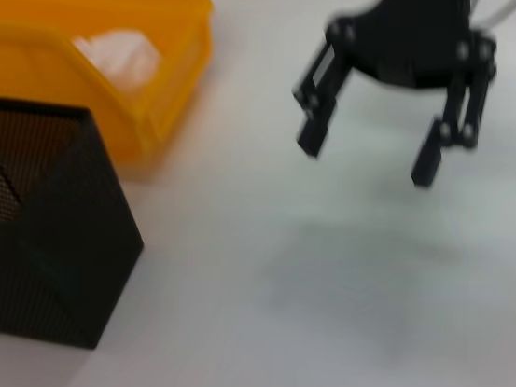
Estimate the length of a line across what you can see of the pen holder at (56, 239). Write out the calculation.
Actual size ≈ 12.4 cm
Opposite edges: (71, 106), (71, 345)
Size in pixels = 345 − 106 = 239 px
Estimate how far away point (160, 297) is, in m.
0.324
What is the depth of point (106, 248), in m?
0.300
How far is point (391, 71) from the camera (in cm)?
26.5
